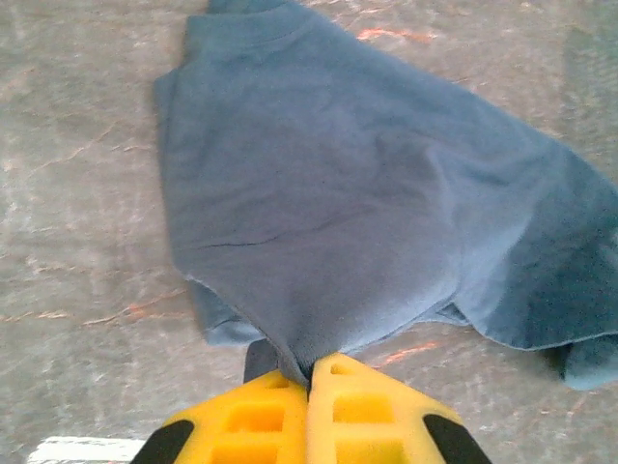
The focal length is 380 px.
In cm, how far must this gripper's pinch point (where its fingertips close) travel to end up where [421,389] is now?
25.7

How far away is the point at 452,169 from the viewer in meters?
0.31

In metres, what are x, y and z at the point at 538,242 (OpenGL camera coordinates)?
(0.216, -0.008, -0.348)

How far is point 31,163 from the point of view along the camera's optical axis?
21.0 cm

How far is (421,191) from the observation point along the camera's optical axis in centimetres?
29.4

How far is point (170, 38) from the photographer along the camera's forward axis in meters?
0.24

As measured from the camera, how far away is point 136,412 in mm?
226

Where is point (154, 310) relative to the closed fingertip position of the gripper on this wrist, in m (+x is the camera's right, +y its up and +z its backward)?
(-0.093, -0.013, -0.139)

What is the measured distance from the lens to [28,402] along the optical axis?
0.20 meters

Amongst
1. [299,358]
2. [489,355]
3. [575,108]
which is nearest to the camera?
[299,358]

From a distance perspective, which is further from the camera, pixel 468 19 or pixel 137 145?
pixel 468 19

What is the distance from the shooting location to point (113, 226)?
0.23m

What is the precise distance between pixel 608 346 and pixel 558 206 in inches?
5.22

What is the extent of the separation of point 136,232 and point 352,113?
17.8 centimetres

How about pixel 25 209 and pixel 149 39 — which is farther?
pixel 149 39

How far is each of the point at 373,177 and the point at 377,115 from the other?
0.05 metres

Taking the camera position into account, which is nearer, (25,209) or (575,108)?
(25,209)

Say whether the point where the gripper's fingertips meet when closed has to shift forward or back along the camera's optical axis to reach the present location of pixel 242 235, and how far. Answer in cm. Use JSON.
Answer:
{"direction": "forward", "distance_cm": 15.5}

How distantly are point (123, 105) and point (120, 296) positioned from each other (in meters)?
0.12

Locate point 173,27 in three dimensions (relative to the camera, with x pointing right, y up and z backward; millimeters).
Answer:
(-85, 134, -246)

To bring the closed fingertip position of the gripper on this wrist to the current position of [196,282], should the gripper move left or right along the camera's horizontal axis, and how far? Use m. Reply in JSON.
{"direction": "left", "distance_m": 0.069}

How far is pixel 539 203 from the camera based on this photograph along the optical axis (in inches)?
13.88

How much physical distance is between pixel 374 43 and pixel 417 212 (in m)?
0.14

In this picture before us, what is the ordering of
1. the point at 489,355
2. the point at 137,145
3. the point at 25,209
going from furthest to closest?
1. the point at 489,355
2. the point at 137,145
3. the point at 25,209

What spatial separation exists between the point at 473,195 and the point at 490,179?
28mm

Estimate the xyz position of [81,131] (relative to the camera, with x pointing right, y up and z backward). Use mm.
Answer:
(-131, 59, -221)

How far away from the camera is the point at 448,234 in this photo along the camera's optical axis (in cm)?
29.3
